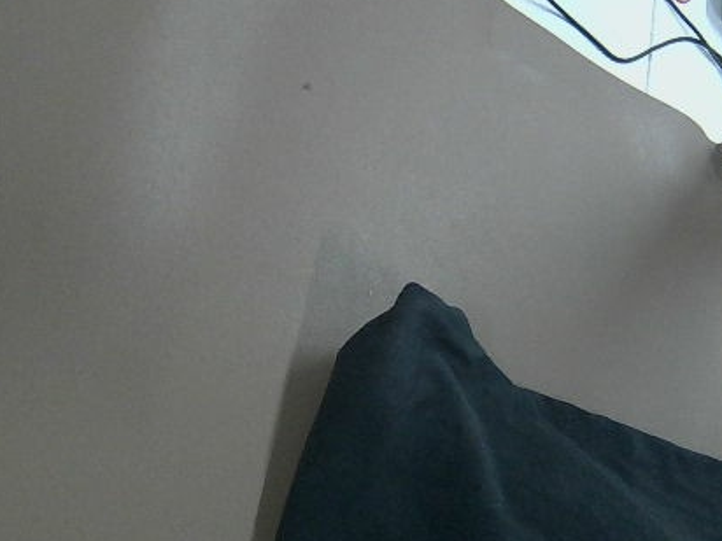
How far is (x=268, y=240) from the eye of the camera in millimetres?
315

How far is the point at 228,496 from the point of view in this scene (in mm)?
272

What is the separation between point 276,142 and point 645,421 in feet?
0.70

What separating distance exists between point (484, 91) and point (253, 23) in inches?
4.70

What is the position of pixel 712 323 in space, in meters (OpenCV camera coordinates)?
(0.187, 0.028, 0.428)

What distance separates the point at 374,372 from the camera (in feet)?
0.95

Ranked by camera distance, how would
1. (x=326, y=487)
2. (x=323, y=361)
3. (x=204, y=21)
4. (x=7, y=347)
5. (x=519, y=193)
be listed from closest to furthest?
(x=7, y=347)
(x=326, y=487)
(x=323, y=361)
(x=204, y=21)
(x=519, y=193)

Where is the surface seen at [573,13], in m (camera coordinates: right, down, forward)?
(0.166, -0.200, 0.645)

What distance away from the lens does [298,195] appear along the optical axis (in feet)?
1.08

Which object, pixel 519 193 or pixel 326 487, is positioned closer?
pixel 326 487

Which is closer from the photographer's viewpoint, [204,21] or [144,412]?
[144,412]

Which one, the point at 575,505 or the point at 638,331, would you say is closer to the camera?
the point at 575,505

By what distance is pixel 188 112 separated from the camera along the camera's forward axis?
31.7cm

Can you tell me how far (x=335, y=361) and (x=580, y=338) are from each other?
0.437 feet

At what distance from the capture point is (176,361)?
0.918 ft

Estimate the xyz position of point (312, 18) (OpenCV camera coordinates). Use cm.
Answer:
(-2.1, -10.9, 36.4)

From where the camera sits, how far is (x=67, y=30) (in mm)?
304

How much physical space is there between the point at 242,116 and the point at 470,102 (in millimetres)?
121

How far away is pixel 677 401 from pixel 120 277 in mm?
272

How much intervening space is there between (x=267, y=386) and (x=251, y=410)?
11mm

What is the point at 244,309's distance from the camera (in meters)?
0.30

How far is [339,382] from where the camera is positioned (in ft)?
0.96

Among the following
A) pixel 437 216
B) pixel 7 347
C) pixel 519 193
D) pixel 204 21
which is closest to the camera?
pixel 7 347
